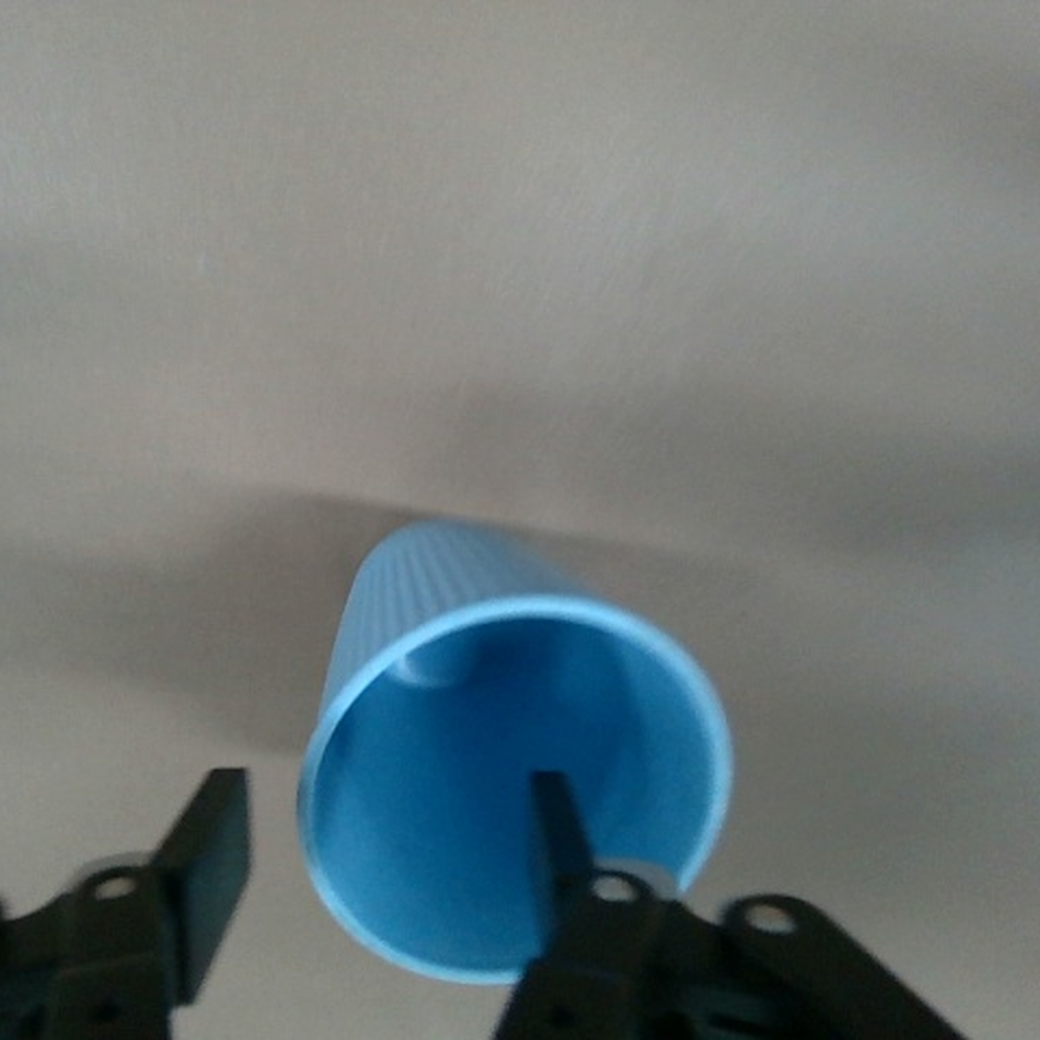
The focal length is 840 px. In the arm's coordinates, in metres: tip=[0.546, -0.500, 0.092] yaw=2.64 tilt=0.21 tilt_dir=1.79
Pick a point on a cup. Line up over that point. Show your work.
Cup: at (482, 672)
Going straight down, the gripper lands at: (375, 775)
Offset right in the picture ≈ 0.035 m
Offset up in the picture ≈ -0.002 m
Picture right, in the arm's axes = (cos(yaw), sin(yaw)) = (cos(2.64), sin(2.64)) = (-0.877, 0.481)
Picture up, in the arm's axes = (-sin(yaw), cos(yaw)) = (-0.481, -0.877)
Move = offset right × picture right + offset up × picture up = 0.035 × (-0.877, 0.481) + (-0.002) × (-0.481, -0.877) = (-0.030, 0.019) m
Target = tip + move = (0.546, -0.500) + (-0.030, 0.019) = (0.516, -0.481) m
Distance to move = √((-0.030)² + 0.019²) = 0.036 m
Lined up already (within 0.02 m)? 0.036 ≥ 0.02, so no
